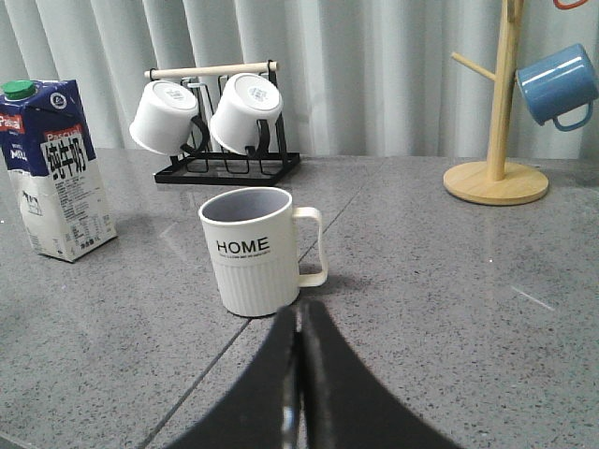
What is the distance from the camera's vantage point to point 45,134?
499 millimetres

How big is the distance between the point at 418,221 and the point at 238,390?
501 mm

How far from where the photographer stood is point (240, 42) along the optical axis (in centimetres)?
81.9

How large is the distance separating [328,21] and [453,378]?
0.59 meters

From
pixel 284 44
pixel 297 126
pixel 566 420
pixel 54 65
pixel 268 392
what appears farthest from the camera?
pixel 54 65

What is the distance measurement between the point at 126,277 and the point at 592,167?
0.62 m

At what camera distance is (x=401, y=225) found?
54.4cm

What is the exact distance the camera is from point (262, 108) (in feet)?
2.11

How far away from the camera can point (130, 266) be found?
1.731 ft

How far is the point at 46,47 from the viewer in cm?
103.6

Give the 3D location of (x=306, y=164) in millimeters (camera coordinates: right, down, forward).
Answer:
(17, -85, 792)

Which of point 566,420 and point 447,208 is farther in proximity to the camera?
point 447,208

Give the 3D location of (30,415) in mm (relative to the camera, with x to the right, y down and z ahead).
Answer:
(-193, 147, 337)

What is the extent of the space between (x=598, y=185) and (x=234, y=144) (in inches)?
19.14

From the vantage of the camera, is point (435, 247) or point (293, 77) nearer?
point (435, 247)

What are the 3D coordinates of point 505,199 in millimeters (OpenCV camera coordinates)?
(250, -17, 555)

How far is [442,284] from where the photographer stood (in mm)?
427

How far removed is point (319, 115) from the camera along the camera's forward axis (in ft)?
2.64

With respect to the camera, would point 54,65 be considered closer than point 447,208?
No

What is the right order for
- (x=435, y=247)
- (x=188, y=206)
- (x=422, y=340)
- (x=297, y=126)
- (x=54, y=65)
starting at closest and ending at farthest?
(x=422, y=340) < (x=435, y=247) < (x=188, y=206) < (x=297, y=126) < (x=54, y=65)

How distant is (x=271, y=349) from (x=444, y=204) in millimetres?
532

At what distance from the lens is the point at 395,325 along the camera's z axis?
1.254 feet

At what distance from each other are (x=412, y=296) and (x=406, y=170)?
1.092 ft
